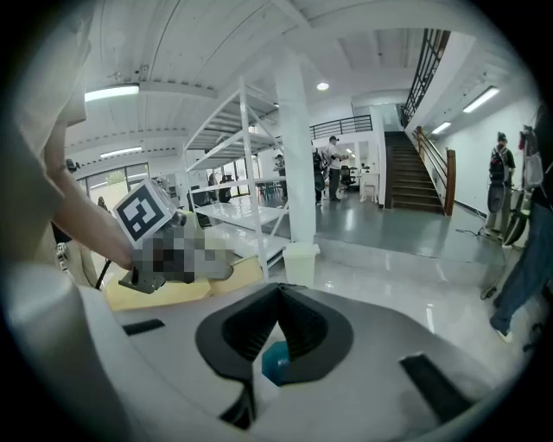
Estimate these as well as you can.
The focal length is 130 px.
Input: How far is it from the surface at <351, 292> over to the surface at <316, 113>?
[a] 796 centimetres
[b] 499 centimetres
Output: [a]
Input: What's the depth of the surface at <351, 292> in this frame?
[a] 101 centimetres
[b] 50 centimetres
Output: [a]
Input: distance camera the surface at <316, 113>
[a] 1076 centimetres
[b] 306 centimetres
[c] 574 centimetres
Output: [c]
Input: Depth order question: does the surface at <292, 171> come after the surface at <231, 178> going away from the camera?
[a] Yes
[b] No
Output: [b]
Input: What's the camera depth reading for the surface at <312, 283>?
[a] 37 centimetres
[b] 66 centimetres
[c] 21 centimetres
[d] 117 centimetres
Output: [d]
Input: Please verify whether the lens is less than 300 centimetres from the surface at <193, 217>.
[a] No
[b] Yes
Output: [b]
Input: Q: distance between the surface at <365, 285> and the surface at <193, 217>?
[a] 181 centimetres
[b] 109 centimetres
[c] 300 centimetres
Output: [a]
